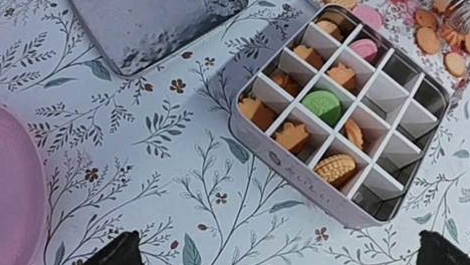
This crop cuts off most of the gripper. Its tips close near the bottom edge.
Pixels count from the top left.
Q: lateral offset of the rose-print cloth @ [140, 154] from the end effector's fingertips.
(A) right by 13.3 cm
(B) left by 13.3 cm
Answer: (B)
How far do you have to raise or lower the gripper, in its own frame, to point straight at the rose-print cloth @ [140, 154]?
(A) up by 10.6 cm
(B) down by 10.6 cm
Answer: (B)
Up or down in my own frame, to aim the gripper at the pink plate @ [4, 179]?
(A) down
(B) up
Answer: (A)
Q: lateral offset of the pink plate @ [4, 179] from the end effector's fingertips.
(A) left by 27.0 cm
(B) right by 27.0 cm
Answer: (A)
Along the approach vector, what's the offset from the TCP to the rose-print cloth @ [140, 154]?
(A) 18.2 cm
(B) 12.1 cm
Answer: (A)
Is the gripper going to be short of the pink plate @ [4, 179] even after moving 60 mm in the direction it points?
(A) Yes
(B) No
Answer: (A)
